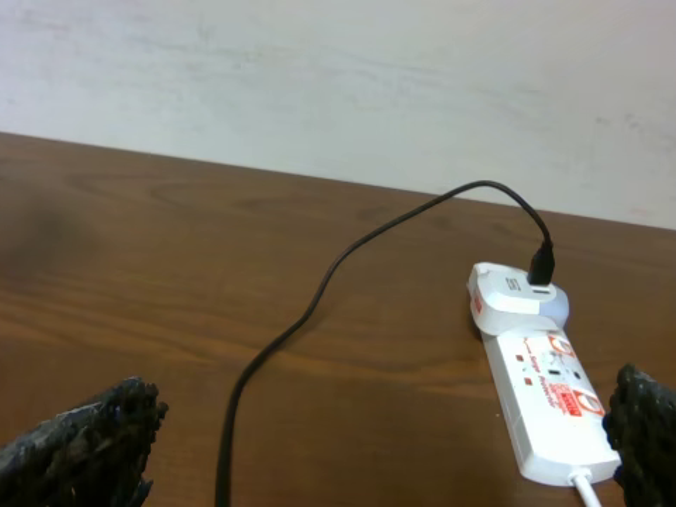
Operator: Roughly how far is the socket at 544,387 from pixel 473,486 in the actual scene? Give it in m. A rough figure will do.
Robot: 0.08 m
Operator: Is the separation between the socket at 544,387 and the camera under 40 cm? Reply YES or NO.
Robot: YES
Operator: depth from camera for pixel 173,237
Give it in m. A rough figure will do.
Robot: 0.46 m
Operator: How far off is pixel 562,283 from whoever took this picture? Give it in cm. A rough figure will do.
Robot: 46 cm
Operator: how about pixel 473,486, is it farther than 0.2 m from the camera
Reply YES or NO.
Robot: YES
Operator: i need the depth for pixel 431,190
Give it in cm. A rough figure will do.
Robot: 62 cm
